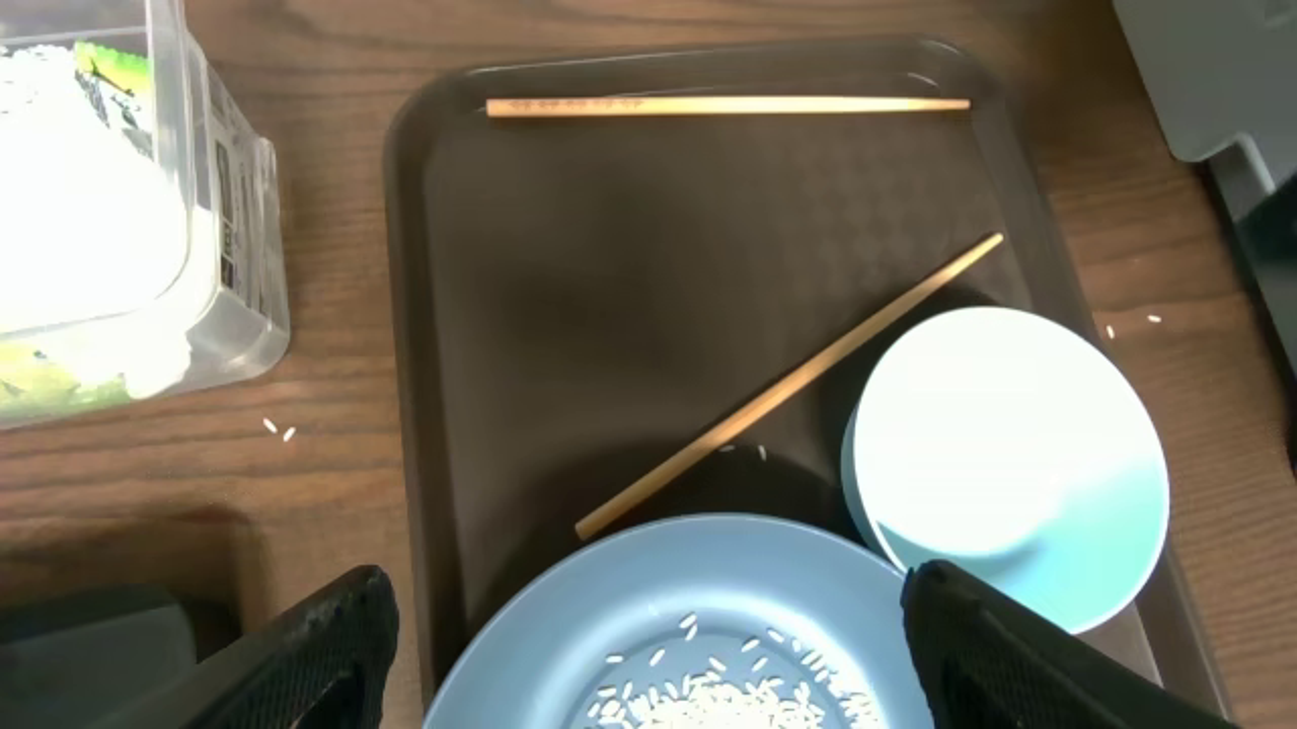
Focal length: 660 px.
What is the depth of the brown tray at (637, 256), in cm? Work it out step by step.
Physical span ≈ 32.1 cm
Edges: (401, 400), (1028, 166)
Span in the image = √((1028 - 401)² + (400 - 166)²) = 669 px
Depth = focal length × physical span / span in the image = 660 × 32.1 / 669 = 31.7 cm
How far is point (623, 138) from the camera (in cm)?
31.3
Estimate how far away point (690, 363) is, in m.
0.286
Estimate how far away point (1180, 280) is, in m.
0.324
